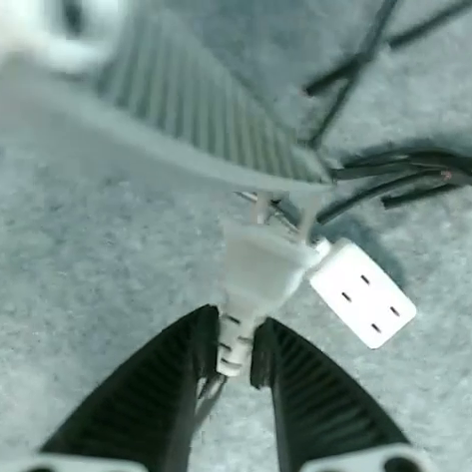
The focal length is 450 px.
width of the white rectangular outlet socket located at (361, 294): 1 inch.
the white rectangular outlet socket located at (361, 294) major axis length: 2 inches.
the white rectangular outlet socket located at (361, 294) range from camera: 8 inches.
